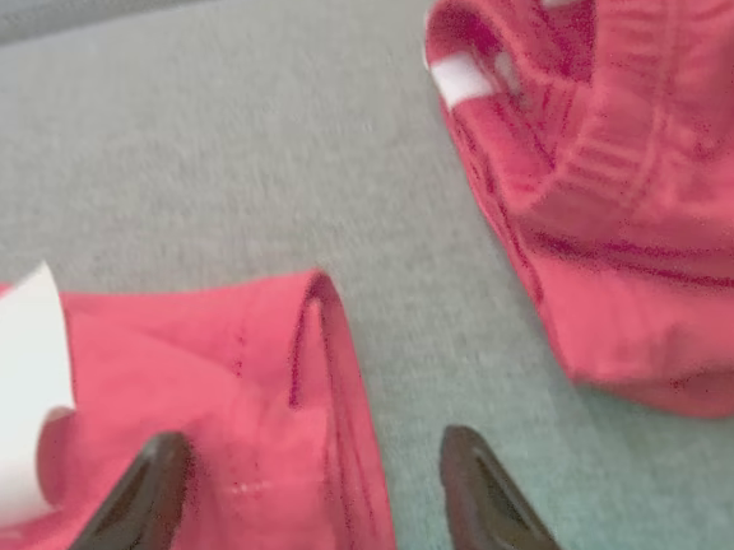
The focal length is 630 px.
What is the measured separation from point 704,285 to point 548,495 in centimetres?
5.6

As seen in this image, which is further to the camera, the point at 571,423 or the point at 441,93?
the point at 441,93

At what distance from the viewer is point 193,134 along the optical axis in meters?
0.215

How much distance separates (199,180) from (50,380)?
93 millimetres

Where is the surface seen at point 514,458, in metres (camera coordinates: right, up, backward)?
(0.031, -0.038, -0.130)

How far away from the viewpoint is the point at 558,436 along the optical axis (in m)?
0.133

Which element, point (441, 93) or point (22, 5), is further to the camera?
point (22, 5)

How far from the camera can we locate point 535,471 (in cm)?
12.8

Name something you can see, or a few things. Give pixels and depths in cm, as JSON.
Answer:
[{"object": "cushion", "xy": [450, 335], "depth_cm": 15.2}, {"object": "white label", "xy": [4, 399], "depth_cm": 11.7}]

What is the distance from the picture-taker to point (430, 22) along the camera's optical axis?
0.204m

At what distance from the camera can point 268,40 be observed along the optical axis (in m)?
0.264

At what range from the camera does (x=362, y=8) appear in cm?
28.2

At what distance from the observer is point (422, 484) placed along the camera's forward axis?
0.126m

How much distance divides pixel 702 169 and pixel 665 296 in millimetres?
27

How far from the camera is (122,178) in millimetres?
199

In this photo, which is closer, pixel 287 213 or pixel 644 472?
pixel 644 472

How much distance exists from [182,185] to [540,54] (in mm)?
104

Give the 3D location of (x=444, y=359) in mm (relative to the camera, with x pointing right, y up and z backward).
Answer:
(18, -20, -147)
